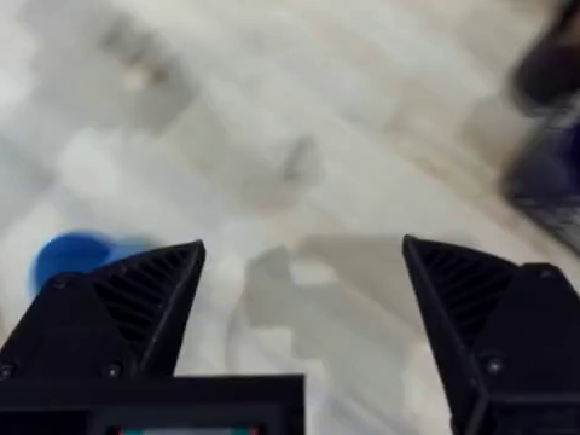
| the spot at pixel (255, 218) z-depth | 44.6 centimeters. |
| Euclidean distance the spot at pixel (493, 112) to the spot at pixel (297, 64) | 20.5 centimeters. |
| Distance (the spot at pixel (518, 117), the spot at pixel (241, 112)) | 28.2 centimeters. |
